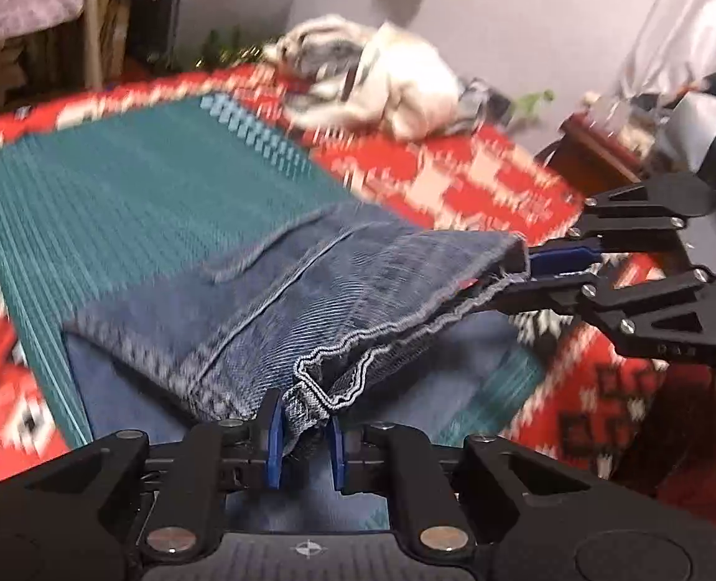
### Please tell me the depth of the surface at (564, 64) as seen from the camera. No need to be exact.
115 cm

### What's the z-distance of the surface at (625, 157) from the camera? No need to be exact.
83 cm

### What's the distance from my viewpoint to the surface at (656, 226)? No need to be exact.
22 cm

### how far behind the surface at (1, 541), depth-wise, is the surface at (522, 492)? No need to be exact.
3 cm

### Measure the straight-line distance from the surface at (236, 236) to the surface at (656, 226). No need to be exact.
28 cm

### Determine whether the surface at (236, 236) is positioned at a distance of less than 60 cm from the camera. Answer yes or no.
yes

